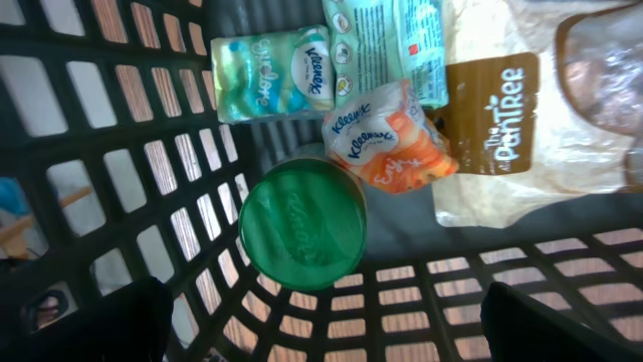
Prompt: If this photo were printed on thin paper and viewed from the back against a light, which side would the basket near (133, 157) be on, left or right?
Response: right

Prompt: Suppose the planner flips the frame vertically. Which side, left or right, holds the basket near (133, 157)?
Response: left

